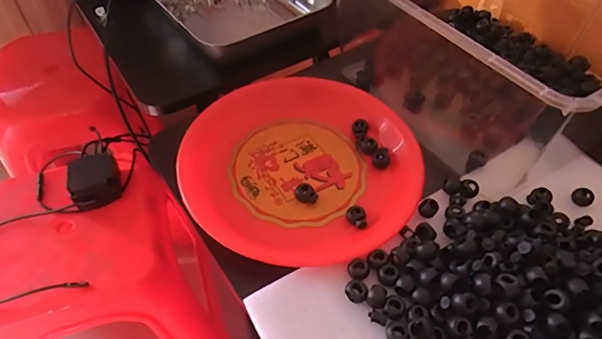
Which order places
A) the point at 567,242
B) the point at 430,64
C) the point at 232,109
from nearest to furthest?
the point at 567,242 < the point at 232,109 < the point at 430,64

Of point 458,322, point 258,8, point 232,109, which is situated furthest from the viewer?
point 258,8

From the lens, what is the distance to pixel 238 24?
63.0cm

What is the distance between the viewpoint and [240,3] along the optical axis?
0.64 m

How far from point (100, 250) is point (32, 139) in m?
0.34

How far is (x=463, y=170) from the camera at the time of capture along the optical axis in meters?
0.43

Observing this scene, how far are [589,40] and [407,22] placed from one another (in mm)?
227

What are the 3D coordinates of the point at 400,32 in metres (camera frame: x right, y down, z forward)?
(0.129, -0.178, 0.541)

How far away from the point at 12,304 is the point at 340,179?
1.733 feet

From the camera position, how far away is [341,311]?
325mm

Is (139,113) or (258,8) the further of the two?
(139,113)

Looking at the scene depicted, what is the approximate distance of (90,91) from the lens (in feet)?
2.91

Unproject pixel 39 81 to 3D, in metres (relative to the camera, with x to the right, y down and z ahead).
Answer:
(-0.574, -0.193, 0.917)

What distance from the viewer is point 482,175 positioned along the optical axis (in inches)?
16.18

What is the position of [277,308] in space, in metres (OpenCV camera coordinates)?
(-0.018, 0.109, 0.327)

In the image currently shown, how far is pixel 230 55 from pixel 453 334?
388 mm

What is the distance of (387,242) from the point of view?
0.35 metres

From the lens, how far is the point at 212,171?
1.331 ft

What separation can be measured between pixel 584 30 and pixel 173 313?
2.501ft

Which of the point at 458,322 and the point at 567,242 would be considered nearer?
the point at 458,322

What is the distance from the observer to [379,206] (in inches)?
15.41

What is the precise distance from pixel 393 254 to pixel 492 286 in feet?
0.25

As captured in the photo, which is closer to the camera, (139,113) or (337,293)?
(337,293)
